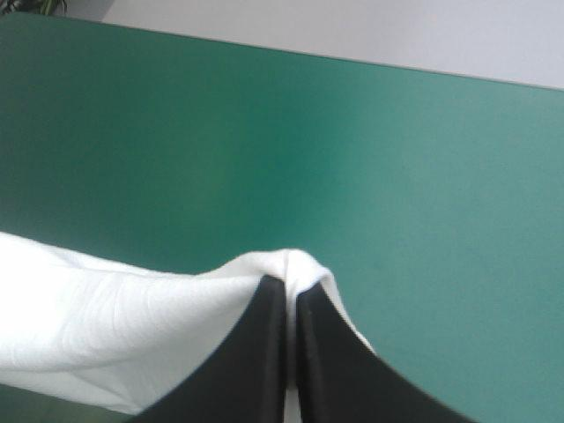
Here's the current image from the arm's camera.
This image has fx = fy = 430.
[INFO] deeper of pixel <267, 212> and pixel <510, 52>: Pixel <510, 52>.
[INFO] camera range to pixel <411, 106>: 22.5 inches.
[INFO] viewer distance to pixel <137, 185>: 23.0 inches.
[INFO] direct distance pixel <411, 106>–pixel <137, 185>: 14.9 inches.
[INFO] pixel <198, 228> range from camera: 21.1 inches.
